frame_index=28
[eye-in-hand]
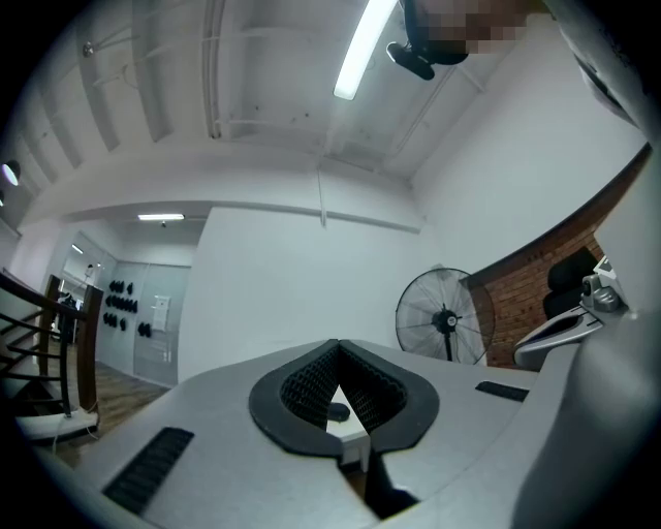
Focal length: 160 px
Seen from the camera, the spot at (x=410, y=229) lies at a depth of 1722 mm.
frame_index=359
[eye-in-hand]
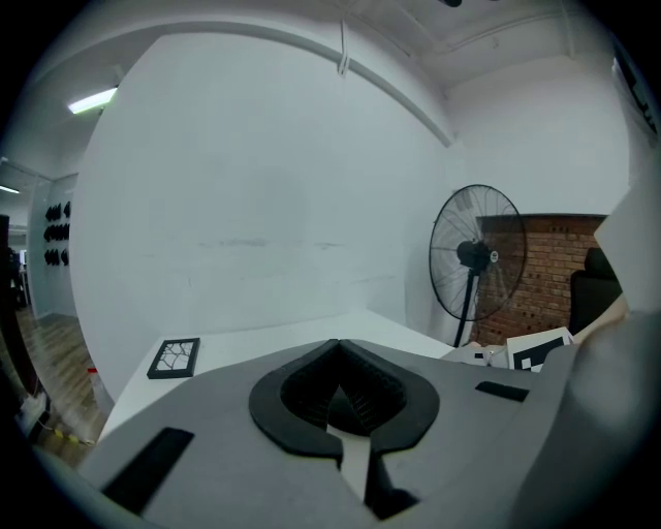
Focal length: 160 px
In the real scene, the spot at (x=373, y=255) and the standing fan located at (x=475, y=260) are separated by 603 mm, point to point.
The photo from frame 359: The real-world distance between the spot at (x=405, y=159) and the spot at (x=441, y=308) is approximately 1142 mm.
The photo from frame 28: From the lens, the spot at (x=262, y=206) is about 1247 mm away.
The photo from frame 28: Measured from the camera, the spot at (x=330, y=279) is 1189 mm away.
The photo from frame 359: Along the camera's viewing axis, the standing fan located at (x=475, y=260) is 684 mm out.
